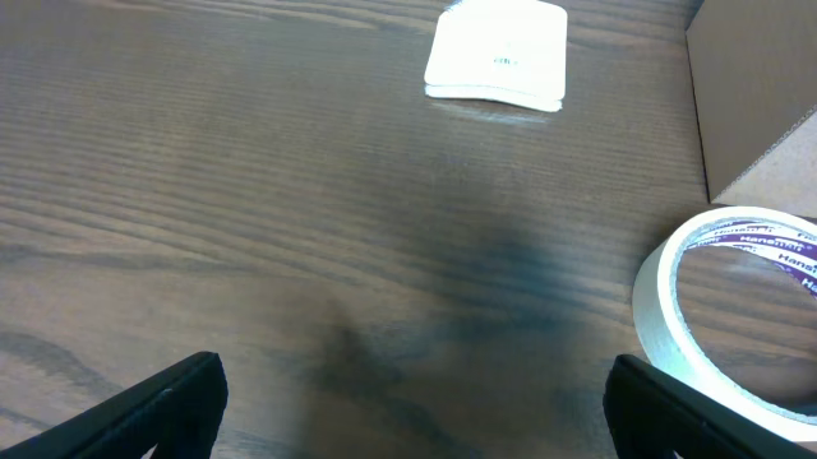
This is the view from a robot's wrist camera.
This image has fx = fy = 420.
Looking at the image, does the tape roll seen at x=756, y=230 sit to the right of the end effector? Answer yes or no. yes
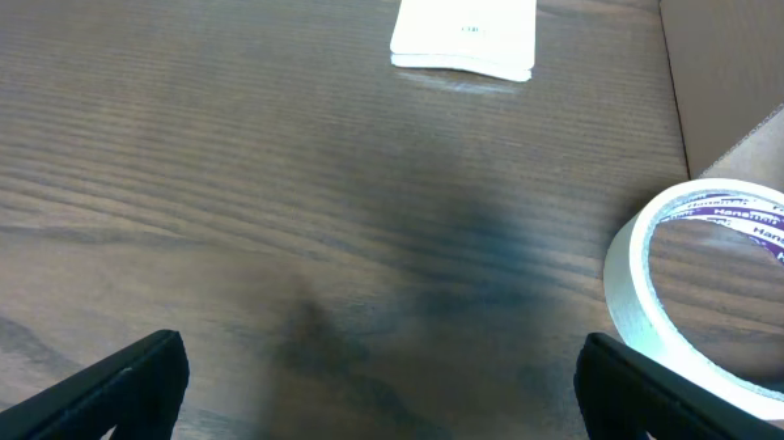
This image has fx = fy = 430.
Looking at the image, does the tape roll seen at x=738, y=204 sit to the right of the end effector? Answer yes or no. yes
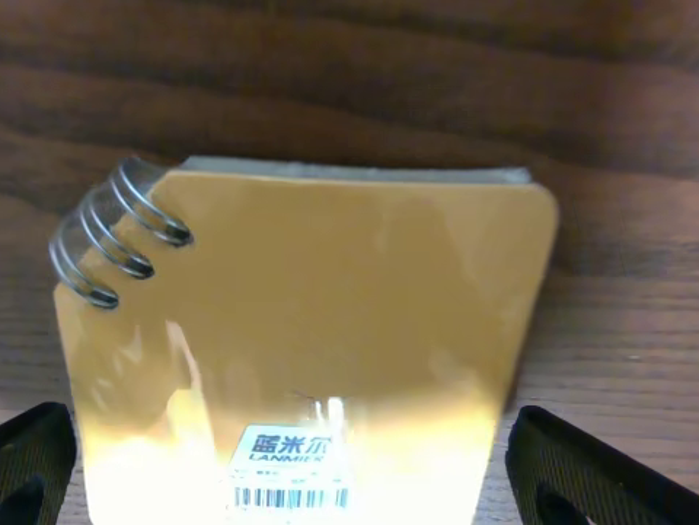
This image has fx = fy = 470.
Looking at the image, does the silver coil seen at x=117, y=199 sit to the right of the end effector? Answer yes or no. no
